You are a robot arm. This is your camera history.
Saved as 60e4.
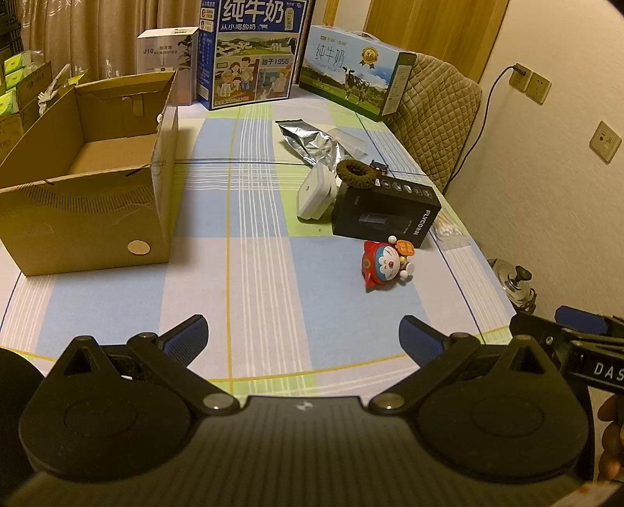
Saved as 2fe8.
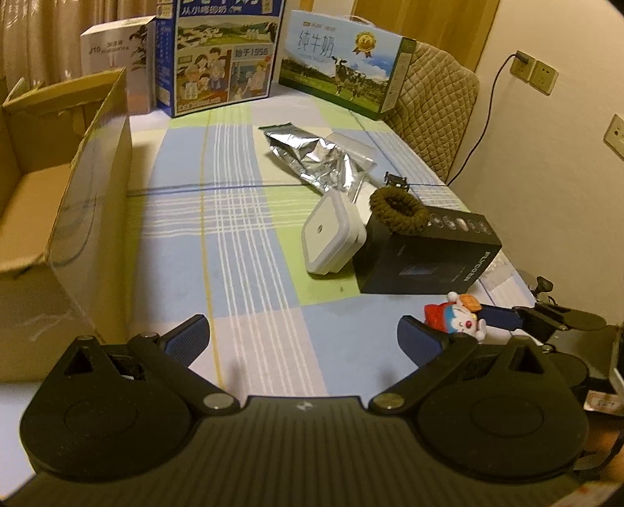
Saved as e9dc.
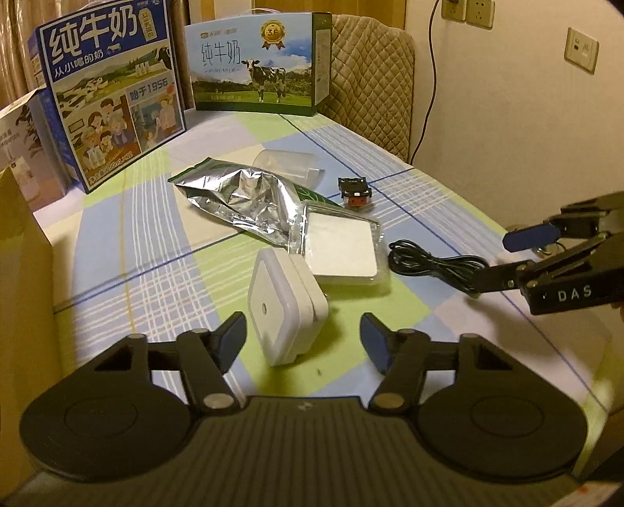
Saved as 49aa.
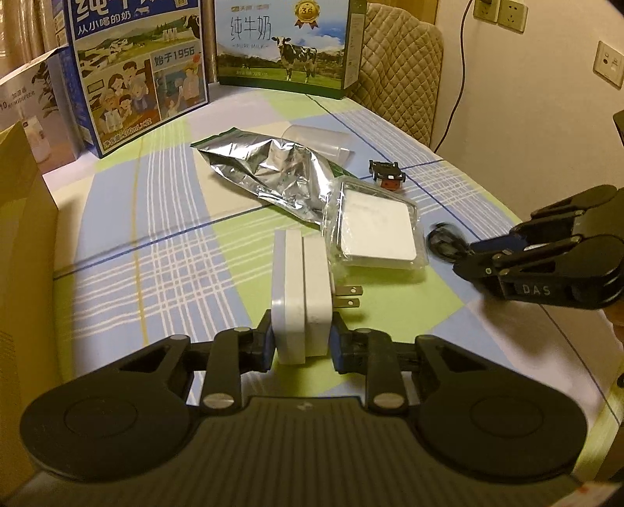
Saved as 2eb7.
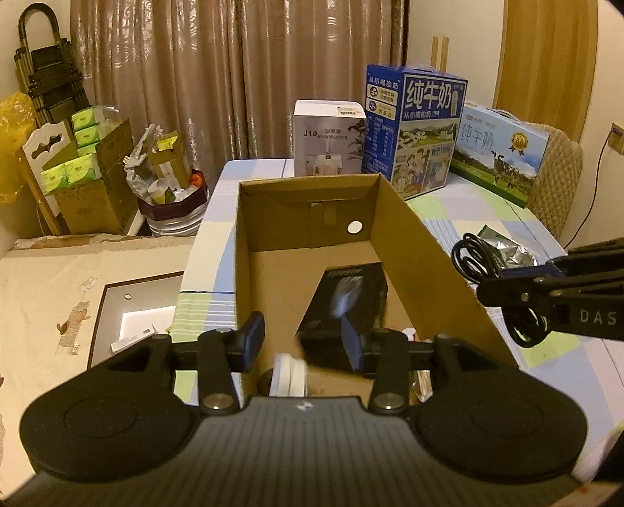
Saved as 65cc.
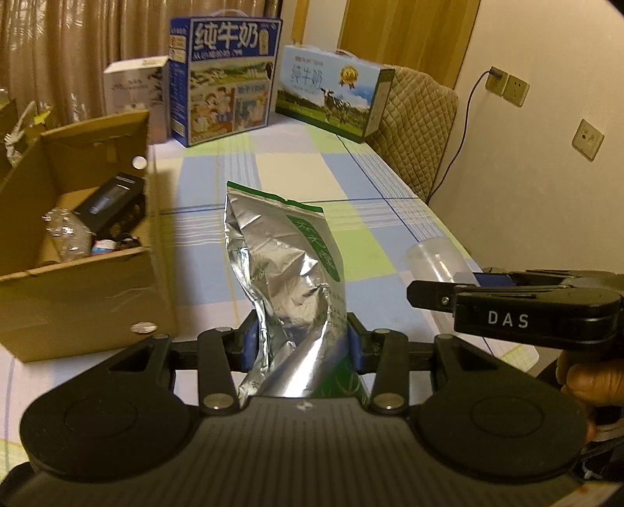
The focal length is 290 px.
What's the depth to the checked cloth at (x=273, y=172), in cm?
approx. 53.4cm

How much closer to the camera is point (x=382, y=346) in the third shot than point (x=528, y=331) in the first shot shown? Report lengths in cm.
4.5cm

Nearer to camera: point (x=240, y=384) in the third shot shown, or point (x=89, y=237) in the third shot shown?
point (x=240, y=384) in the third shot shown

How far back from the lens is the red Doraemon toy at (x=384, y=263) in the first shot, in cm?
approx. 31.0cm

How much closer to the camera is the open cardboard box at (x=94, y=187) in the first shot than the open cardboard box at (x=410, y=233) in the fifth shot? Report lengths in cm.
15.0cm

